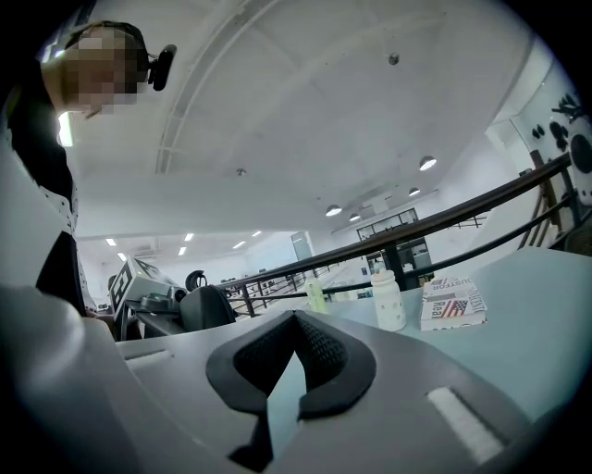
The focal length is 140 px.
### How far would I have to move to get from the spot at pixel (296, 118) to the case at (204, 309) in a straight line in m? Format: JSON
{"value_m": 3.15}

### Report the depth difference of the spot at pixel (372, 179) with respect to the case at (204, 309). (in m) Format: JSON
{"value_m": 4.22}

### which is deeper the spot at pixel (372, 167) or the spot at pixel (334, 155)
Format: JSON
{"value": "spot at pixel (372, 167)"}

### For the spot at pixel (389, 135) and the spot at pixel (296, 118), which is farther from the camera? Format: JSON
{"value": "spot at pixel (389, 135)"}

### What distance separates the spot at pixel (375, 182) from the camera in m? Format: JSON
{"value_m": 4.54}

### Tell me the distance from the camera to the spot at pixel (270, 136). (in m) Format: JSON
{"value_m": 2.39}

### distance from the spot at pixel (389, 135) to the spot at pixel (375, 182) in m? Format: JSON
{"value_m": 1.99}

